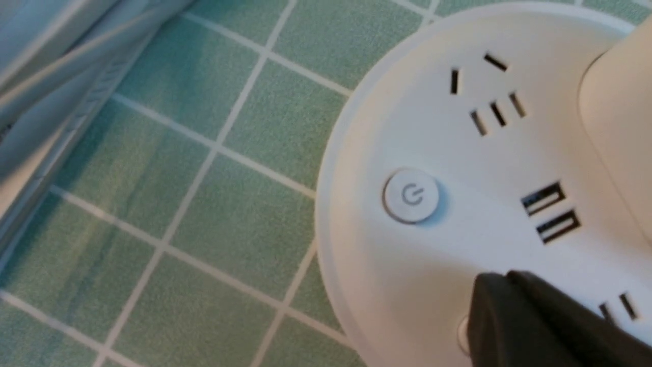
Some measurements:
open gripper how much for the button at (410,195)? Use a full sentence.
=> To grasp the button at (410,195), the gripper must open about 1.6 cm.
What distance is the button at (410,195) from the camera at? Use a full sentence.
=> The camera's distance to the button at (410,195) comes out to 13.3 cm.
